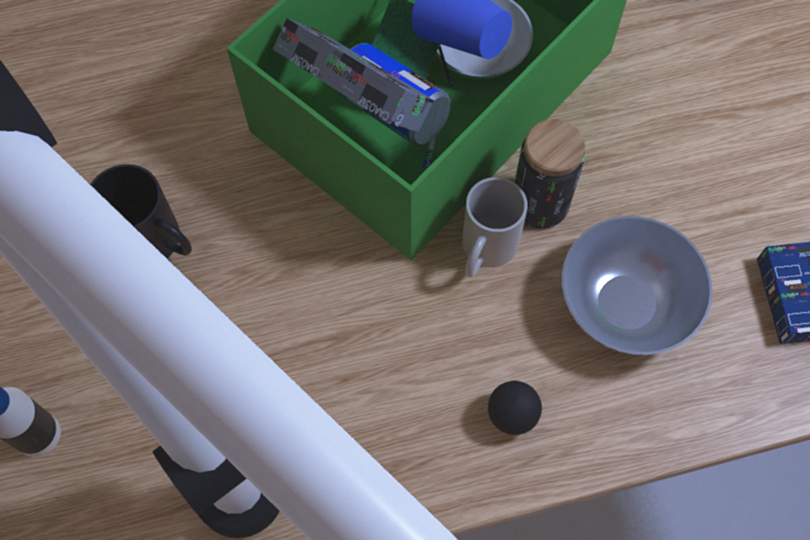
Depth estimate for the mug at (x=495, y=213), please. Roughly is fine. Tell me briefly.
The mug at (x=495, y=213) appears at a camera distance of 117 centimetres.

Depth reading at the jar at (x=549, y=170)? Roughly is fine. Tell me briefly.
The camera sees the jar at (x=549, y=170) at a depth of 105 centimetres.

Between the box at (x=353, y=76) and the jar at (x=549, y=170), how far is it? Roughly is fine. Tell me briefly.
distance from the jar at (x=549, y=170) to the box at (x=353, y=76) is roughly 22 centimetres

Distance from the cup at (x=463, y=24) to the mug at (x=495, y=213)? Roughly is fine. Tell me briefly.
Measured in 3D, the distance from the mug at (x=495, y=213) to the cup at (x=463, y=24) is 21 centimetres.

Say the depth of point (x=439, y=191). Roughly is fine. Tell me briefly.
The range from the camera to point (x=439, y=191) is 108 centimetres.

